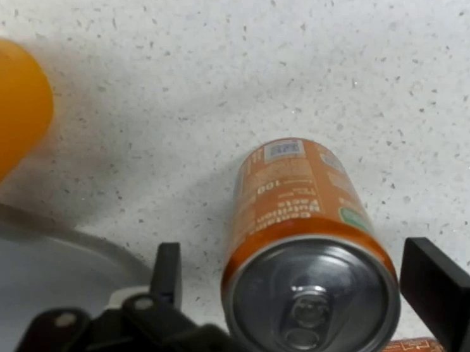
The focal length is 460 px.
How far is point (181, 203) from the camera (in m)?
0.247
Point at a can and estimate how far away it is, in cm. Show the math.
Pixel: (310, 290)
Edges: (228, 250), (383, 248)
Apparent size = √((383 - 228)² + (250 - 248)²) = 155 px
Real size ≈ 4.7 cm
Distance from the camera = focal length · real size / apparent size = 460 · 4.7 / 155 = 13.9 cm
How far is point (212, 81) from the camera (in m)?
0.219
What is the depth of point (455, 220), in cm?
23.6
